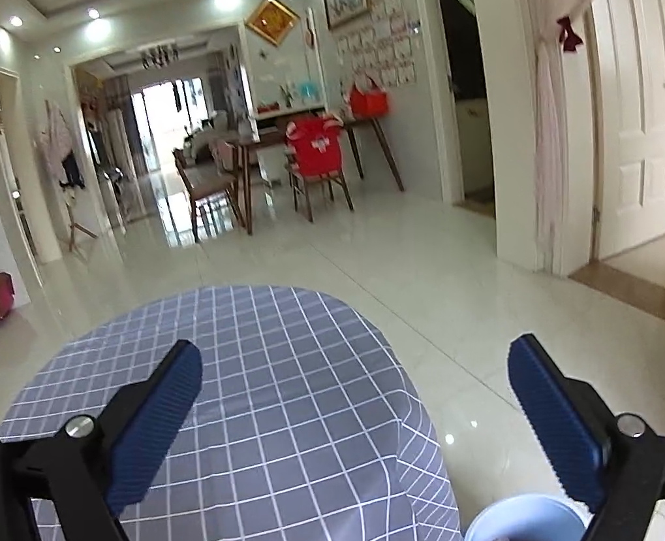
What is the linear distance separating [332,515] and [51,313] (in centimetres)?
296.5

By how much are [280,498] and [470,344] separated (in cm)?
134.1

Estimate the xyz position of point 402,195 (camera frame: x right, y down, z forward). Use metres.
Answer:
(0.626, -0.666, 3.489)

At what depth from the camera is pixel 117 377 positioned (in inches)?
19.58

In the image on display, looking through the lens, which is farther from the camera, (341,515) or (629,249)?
(629,249)

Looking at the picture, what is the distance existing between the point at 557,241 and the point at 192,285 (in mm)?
2147

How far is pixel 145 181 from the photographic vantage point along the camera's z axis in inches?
184.47

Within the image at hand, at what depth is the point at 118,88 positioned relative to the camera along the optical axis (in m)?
4.277

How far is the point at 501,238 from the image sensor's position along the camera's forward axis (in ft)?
6.613

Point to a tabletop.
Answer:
[278, 383]

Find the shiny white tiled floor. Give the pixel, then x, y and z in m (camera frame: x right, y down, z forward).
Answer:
(481,317), at (0.640, 0.214, 1.653)

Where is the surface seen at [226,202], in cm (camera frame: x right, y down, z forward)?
(-107.0, -67.2, 391.4)

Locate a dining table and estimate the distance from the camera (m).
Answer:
(277, 136), 3.110 m

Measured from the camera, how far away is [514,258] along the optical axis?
197.5 centimetres

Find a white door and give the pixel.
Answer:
(634,102)

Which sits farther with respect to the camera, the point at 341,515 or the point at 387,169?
the point at 387,169

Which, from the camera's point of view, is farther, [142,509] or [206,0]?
[206,0]

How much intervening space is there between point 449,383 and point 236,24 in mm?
4480

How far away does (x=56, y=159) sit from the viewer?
3.462 meters

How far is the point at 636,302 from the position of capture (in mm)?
1432

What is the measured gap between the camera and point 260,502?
0.305 metres
